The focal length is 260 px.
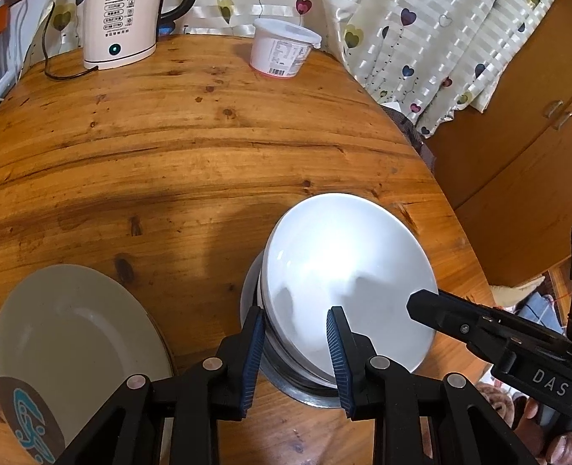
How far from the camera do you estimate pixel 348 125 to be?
37.0 cm

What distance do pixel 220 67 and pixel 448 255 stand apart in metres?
0.456

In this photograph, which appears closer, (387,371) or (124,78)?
(387,371)

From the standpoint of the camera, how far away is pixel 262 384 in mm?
160

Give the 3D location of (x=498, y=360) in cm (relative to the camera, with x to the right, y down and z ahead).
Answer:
(9.1, 5.3, 7.2)

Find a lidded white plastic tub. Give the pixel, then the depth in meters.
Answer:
(281, 47), 0.330 meters

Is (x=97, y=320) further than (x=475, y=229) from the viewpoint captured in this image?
No

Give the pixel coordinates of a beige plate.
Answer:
(74,336)

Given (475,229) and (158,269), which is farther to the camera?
(475,229)

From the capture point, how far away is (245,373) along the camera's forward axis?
0.240 ft

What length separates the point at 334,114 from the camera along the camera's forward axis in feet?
1.226

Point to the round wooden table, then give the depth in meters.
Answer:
(179,152), 0.241 meters

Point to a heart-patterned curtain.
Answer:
(421,30)

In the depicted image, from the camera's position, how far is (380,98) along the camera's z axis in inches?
33.55

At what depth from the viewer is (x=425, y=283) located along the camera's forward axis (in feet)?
0.487

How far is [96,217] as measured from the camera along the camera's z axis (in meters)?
0.179

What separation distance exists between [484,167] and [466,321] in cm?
97.3

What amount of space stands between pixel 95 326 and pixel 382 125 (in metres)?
0.486

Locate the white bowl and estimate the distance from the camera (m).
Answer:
(348, 280), 0.165 m

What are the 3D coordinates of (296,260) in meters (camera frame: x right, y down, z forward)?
(0.006, 0.016, 0.144)

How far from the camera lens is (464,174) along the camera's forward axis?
83.7cm

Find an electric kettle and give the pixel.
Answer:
(122, 18)

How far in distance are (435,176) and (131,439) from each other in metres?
1.190
